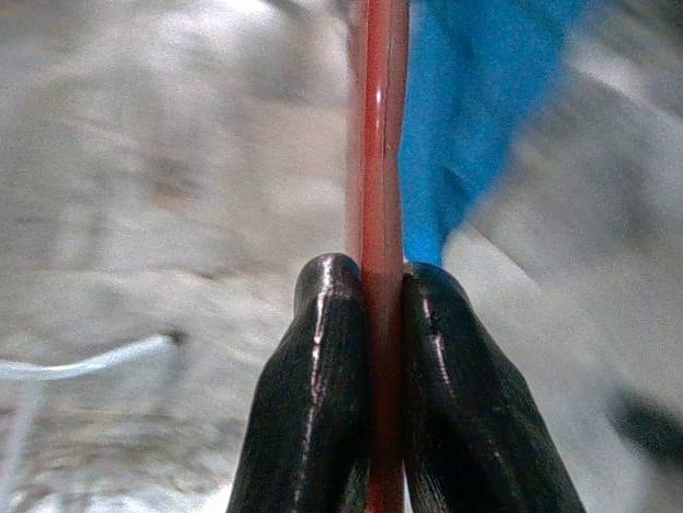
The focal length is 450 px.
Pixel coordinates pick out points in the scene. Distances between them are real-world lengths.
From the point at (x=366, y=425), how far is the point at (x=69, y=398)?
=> approx. 38.9 in
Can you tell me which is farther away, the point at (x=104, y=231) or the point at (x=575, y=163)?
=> the point at (x=104, y=231)
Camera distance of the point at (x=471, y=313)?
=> approx. 2.9 in
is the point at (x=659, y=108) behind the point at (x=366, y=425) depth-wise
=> yes
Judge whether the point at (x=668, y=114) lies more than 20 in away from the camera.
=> yes
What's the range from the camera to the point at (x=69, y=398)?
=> approx. 33.8 in
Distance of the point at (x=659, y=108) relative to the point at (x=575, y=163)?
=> approx. 8.0 in
